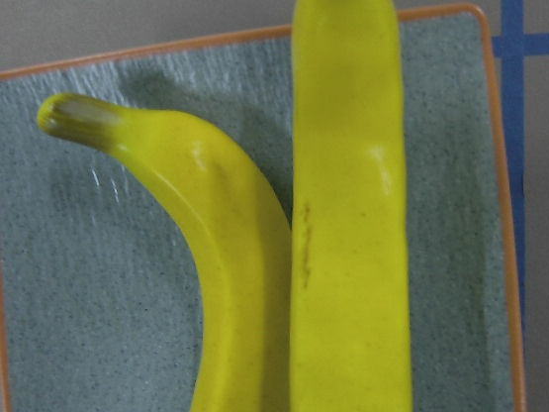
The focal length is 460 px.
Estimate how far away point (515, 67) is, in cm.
21.8
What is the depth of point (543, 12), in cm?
21.5
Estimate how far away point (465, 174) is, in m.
0.170
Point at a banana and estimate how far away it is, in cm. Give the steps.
Position in the image: (350, 348)
Edge pixels: (293, 230), (405, 228)
Size in the image = sqrt((405 - 293)^2 + (230 - 228)^2) = 112 px
Actual size: about 3.2 cm
Distance from the camera = focal length * actual size / size in the image = 460 * 3.2 / 112 = 13.1 cm
